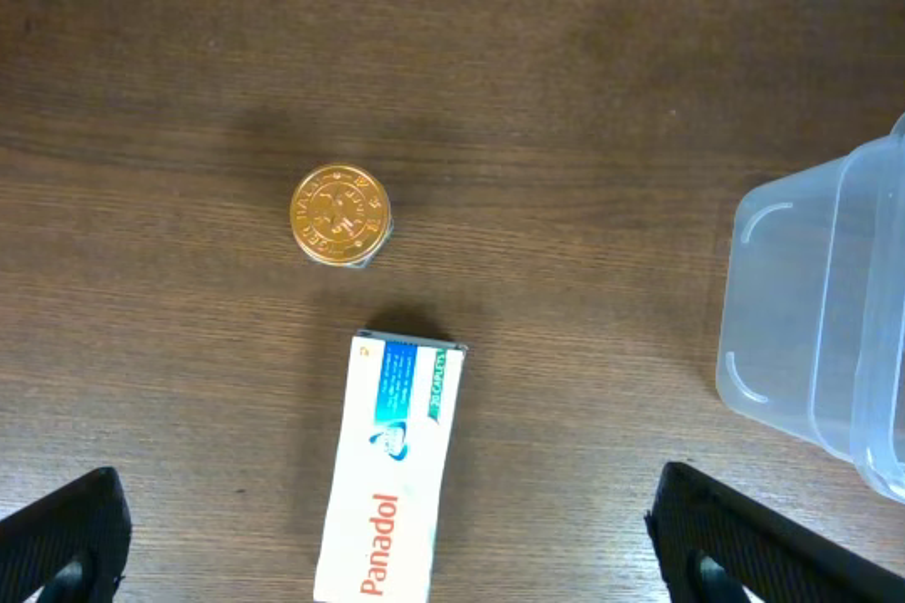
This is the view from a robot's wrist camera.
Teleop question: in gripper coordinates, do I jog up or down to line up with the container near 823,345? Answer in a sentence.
In the gripper frame, the vertical direction toward the container near 823,345 is down.

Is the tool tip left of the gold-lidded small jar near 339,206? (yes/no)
No

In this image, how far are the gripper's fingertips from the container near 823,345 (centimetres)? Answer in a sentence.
The container near 823,345 is located 19.5 cm from the end effector's fingertips.

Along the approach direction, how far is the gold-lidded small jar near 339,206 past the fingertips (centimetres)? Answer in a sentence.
The remaining forward travel before the fingers are even with the gold-lidded small jar near 339,206 is 13.7 cm.

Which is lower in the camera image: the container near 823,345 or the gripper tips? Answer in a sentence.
The gripper tips are lower in the camera image.

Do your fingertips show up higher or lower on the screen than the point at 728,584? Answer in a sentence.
The fingertips are higher in the picture.

